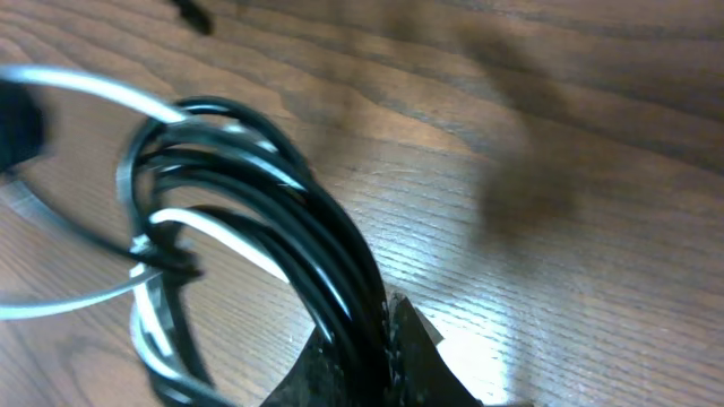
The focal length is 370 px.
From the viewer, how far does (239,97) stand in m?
0.20

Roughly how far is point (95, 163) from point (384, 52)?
0.716ft

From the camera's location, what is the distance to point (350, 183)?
17.1 centimetres

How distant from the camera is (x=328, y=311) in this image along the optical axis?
6.9 centimetres

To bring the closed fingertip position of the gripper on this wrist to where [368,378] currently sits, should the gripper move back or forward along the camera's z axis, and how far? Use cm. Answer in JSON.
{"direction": "back", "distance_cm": 3.0}

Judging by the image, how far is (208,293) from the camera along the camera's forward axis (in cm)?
21.5

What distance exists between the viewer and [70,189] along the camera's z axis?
26.8 centimetres

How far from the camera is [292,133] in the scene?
183mm

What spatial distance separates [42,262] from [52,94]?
13.3cm

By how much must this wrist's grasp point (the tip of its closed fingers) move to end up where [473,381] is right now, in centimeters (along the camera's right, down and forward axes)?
(4.8, 4.0, 5.8)

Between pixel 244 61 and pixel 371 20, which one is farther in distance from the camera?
pixel 244 61

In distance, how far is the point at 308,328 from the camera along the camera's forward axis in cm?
18.7

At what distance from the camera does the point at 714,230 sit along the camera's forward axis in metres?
0.12

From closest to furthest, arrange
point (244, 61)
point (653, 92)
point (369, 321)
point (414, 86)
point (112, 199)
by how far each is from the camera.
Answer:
point (369, 321) → point (653, 92) → point (414, 86) → point (244, 61) → point (112, 199)

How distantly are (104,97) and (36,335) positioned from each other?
21.3 cm

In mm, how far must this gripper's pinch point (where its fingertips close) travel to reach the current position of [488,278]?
75

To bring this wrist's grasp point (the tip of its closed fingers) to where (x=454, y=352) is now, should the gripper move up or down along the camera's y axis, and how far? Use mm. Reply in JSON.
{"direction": "down", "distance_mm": 29}

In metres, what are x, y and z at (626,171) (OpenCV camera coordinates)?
(0.093, -0.011, 0.126)

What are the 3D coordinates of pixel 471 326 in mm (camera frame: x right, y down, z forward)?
(47, 52, 152)

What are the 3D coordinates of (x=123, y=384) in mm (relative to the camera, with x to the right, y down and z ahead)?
(-165, 129, 256)

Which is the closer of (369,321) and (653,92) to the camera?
(369,321)

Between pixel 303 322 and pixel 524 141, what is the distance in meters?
0.13

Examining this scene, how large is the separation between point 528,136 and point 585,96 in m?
0.02

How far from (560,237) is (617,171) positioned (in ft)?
0.10

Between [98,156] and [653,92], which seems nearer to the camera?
[653,92]

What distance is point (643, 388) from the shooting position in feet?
0.42

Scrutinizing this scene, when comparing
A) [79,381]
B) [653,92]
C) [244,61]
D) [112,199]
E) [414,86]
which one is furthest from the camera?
[79,381]
